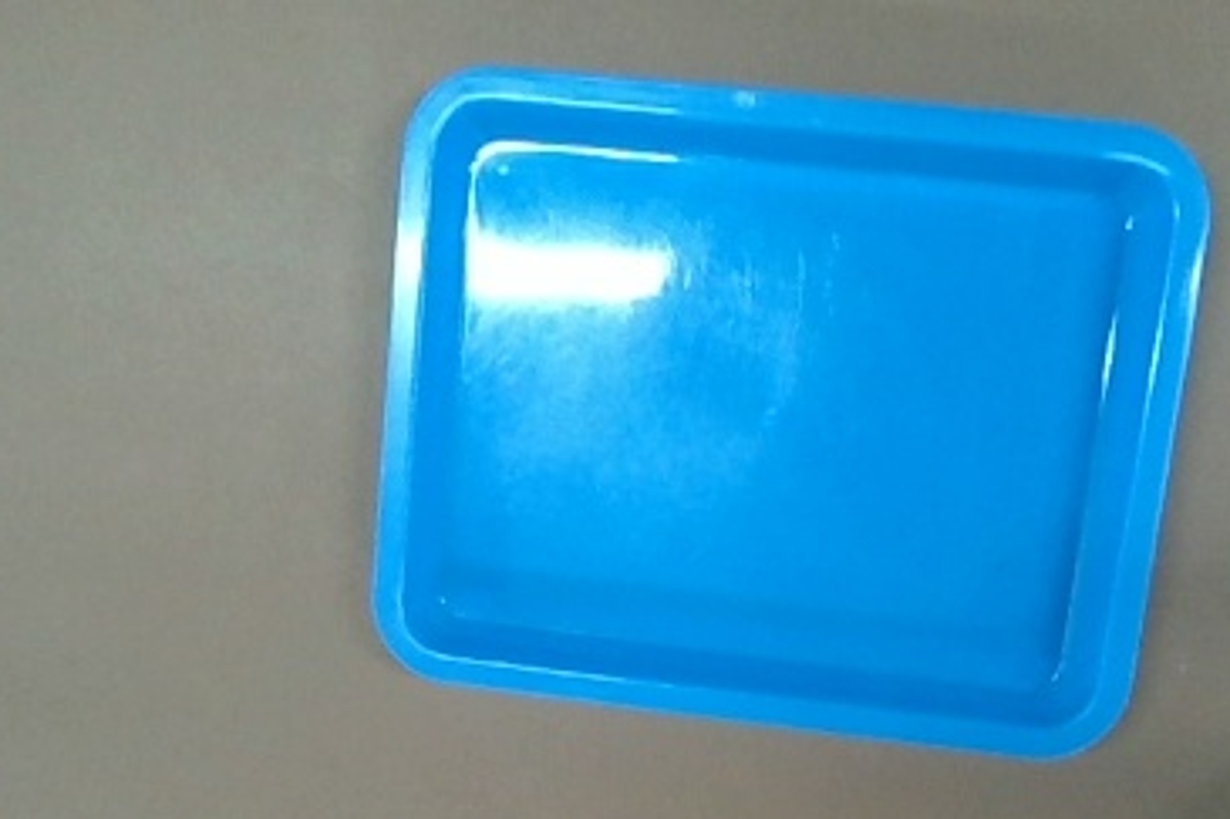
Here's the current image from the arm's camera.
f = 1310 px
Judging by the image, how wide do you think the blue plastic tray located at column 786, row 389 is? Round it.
33 centimeters
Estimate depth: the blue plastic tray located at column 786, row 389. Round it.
58 centimeters
